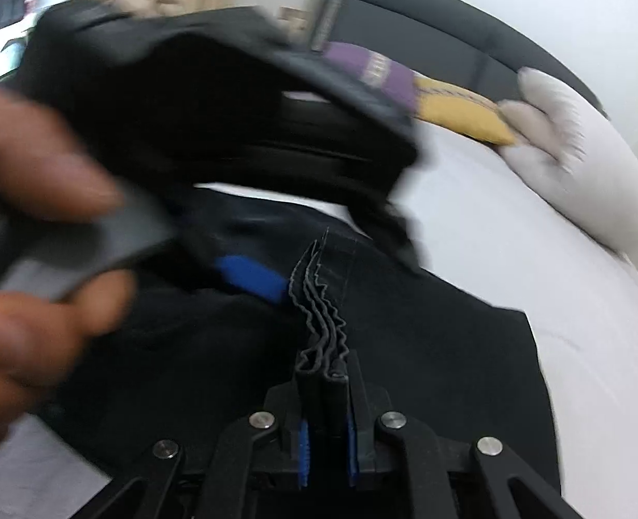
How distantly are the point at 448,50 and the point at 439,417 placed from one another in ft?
7.766

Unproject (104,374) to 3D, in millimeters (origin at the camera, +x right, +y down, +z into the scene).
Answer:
(-116, 60, 137)

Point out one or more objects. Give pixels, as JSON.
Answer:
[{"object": "bunched hems", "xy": [321, 326]}]

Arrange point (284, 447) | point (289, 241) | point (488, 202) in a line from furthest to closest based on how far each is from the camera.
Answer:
1. point (488, 202)
2. point (289, 241)
3. point (284, 447)

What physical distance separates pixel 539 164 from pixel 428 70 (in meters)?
1.405

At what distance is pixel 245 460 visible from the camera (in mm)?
60

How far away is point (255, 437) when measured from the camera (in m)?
0.069

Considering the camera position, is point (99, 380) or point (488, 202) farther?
point (488, 202)

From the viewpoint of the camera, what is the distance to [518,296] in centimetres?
37.4

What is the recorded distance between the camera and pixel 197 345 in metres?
0.165

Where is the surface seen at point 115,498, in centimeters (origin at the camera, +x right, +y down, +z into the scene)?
(-4.4, 5.0, 4.3)

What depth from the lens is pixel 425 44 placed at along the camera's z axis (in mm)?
1783

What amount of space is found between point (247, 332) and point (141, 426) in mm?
82

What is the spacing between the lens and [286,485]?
0.204ft

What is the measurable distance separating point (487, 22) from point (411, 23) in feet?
1.742

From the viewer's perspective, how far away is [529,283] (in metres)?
0.418

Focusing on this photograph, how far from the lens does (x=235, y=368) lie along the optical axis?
16.3 centimetres

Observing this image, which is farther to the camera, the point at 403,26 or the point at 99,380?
the point at 403,26
